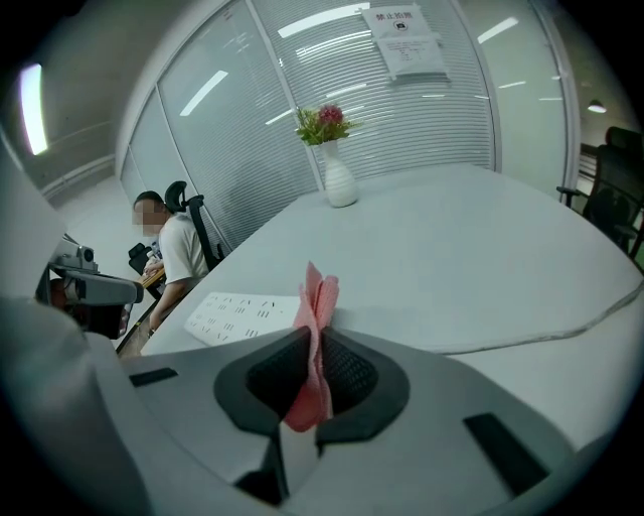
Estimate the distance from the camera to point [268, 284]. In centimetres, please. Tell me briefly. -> Looking through the camera, point [268, 284] is about 25.4 cm away.
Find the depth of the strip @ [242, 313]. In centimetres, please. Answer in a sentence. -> Seen from the camera, the strip @ [242, 313] lies at a depth of 17.7 cm.
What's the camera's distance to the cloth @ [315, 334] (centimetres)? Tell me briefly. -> The scene depth at the cloth @ [315, 334] is 10.1 cm.
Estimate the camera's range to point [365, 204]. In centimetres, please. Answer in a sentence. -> The distance from the camera to point [365, 204] comes out to 43.8 cm.
